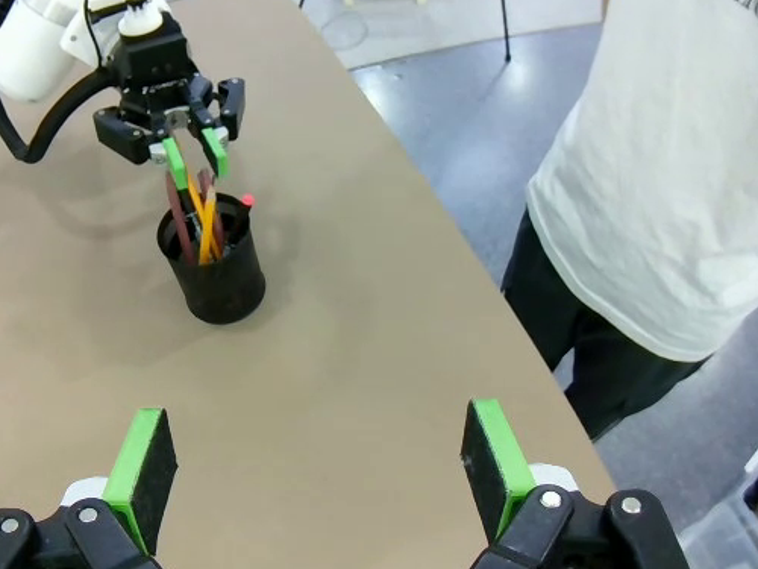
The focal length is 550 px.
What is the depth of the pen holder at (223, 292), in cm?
48.3
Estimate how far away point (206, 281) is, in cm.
46.9
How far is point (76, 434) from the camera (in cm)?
46.7
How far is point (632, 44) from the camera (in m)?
0.427
